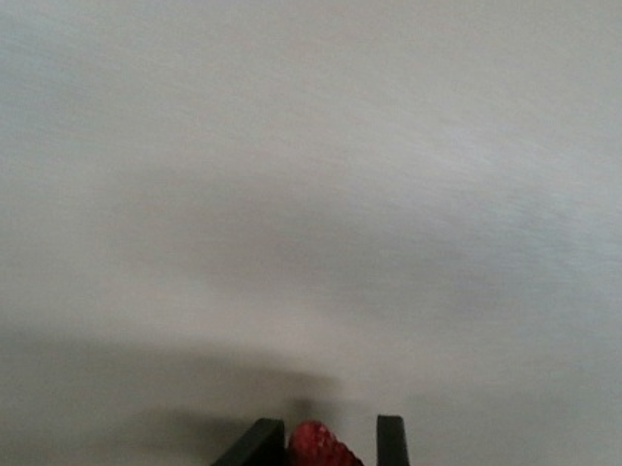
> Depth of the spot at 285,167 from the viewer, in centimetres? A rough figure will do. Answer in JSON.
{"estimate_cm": 16}
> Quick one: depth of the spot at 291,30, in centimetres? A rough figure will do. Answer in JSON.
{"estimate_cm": 16}
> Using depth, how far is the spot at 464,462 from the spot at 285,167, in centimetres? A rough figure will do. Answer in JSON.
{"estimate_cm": 12}
